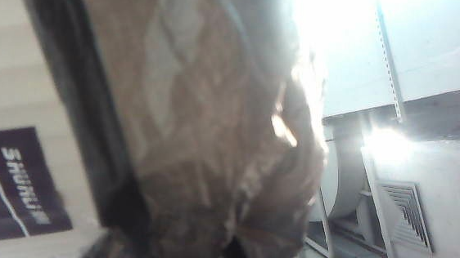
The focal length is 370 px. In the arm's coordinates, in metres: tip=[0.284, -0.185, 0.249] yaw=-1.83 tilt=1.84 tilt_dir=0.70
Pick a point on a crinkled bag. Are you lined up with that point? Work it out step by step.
Crinkled bag: at (198, 97)
Where the gripper would land if it went straight down: (168, 237)
Gap right in the picture: about -0.025 m (as if seen from straight overhead; perspective puts the point's pixel right of the landing spot)
Gap up in the picture: about -0.024 m (as if seen from straight overhead; perspective puts the point's pixel above the landing spot)
Picture right, in the arm's axes = (cos(yaw), sin(yaw)) = (cos(-1.83), sin(-1.83)) = (-0.256, -0.967)
Picture up, in the arm's axes = (-sin(yaw), cos(yaw)) = (0.967, -0.256)
Move = gap right * picture right + gap up * picture up = -0.025 * (-0.256, -0.967) + (-0.024) * (0.967, -0.256) = (-0.017, 0.030) m
Goal = tip + move = (0.284, -0.185) + (-0.017, 0.030) = (0.267, -0.155) m
Distance to move = sqrt((-0.017)^2 + 0.030^2) = 0.034 m
Lined up (within 0.02 m)? 0.034 >= 0.02, so no
